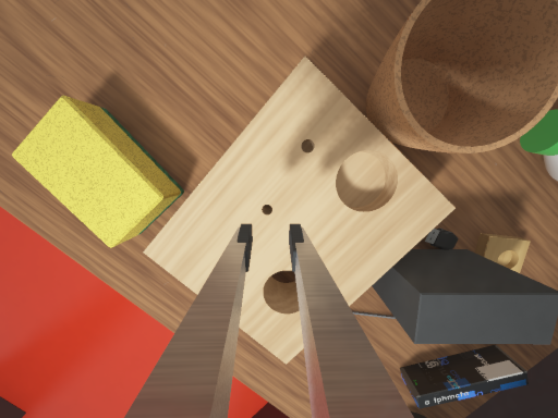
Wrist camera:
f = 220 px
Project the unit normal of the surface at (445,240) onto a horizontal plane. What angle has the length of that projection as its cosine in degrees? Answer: 89 degrees.
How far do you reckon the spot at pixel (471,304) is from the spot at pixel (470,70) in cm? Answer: 16.4 cm.
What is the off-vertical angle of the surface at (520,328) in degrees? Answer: 90 degrees.
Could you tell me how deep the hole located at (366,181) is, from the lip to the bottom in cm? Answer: 1.9 cm.
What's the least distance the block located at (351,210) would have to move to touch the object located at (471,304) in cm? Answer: 0.6 cm.
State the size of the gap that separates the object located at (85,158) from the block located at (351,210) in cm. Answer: 1.6 cm.
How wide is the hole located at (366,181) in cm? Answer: 4.3 cm.
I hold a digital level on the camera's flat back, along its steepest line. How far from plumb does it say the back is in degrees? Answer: 79 degrees.
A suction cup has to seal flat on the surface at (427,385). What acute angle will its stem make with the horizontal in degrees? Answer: 0 degrees.
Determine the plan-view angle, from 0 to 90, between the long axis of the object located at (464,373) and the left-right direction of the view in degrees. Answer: 17 degrees.
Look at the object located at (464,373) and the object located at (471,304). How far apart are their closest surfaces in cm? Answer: 7.9 cm.
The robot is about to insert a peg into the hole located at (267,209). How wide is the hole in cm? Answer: 0.8 cm.
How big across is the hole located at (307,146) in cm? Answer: 0.9 cm.
